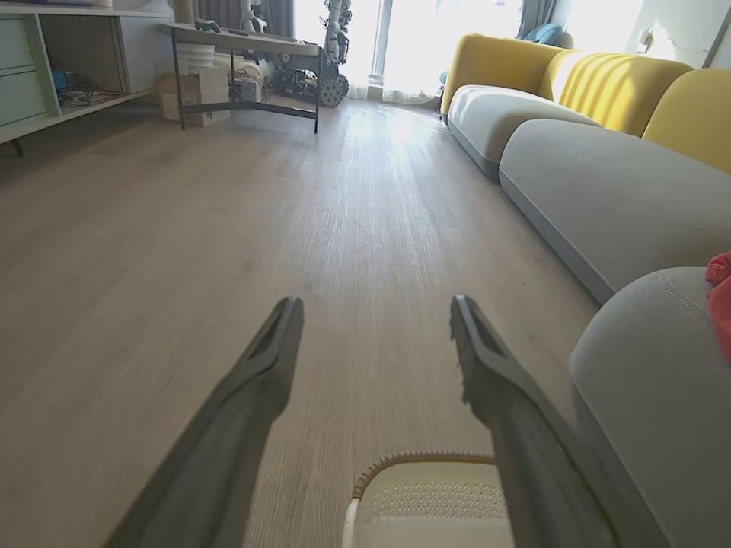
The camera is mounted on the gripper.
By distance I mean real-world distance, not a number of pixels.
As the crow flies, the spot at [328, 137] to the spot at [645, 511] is 88 in.
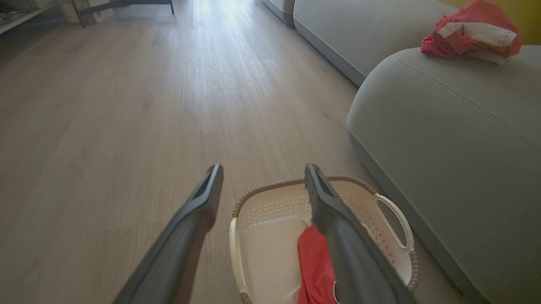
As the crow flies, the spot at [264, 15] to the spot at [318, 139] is 71 in.
